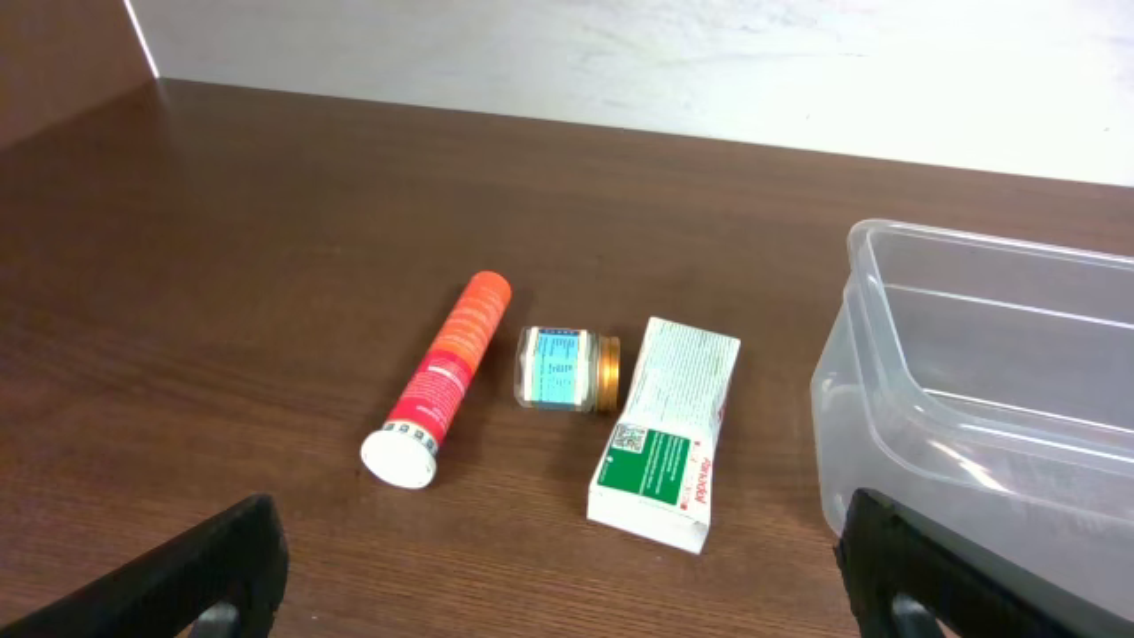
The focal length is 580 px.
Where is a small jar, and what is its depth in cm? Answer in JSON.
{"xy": [564, 357], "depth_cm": 28.4}
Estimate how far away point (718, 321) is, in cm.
37.2
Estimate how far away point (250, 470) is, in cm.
27.0
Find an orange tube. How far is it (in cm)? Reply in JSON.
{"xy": [403, 443], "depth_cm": 25.3}
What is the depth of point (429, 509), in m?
0.260
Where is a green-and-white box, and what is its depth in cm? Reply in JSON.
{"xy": [651, 484], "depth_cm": 24.2}
